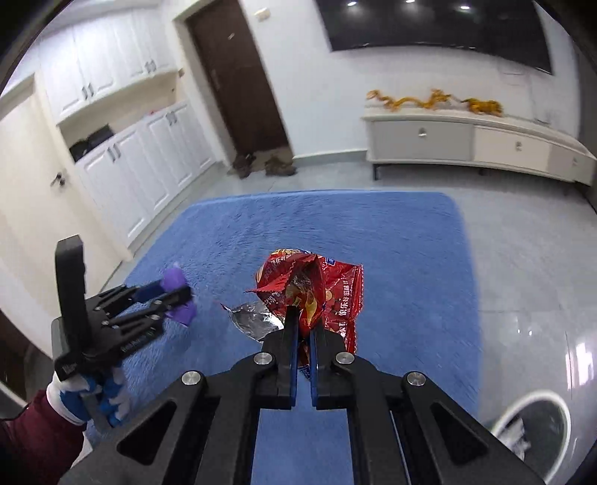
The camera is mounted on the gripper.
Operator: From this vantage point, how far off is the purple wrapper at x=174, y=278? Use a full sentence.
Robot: From where the picture was taken, the purple wrapper at x=174, y=278 is about 0.234m away.
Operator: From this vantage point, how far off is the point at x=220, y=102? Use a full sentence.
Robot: From where the picture was taken, the point at x=220, y=102 is about 2.054m away.
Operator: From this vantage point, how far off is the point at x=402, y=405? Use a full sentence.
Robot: From where the picture was taken, the point at x=402, y=405 is about 0.062m away.
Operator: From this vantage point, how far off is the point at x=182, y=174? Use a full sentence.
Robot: From where the picture was taken, the point at x=182, y=174 is about 1.977m away.
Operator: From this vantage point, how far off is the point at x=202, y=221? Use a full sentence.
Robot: From where the picture was taken, the point at x=202, y=221 is about 0.460m away.
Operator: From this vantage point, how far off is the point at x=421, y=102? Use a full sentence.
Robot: From where the picture was taken, the point at x=421, y=102 is about 0.993m away.
